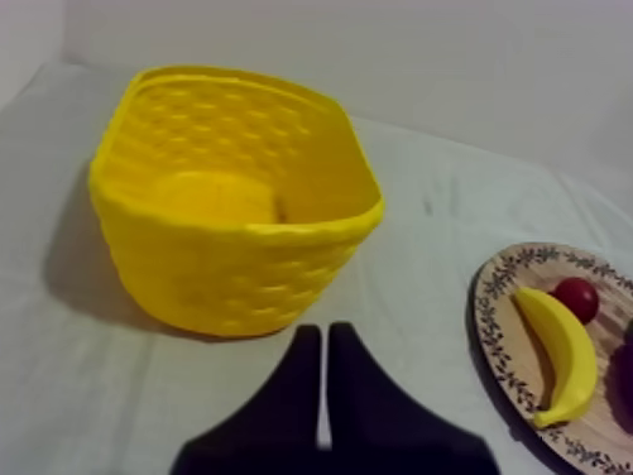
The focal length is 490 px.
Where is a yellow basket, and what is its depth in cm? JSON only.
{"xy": [236, 198], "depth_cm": 46.7}
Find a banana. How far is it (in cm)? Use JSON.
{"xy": [555, 324], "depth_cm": 39.2}
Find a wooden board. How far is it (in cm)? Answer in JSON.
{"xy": [602, 442], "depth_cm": 32.8}
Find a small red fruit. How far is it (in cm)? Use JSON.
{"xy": [575, 292], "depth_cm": 41.5}
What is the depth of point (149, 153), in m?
0.43
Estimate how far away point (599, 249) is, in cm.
57.8
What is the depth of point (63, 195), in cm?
41.5
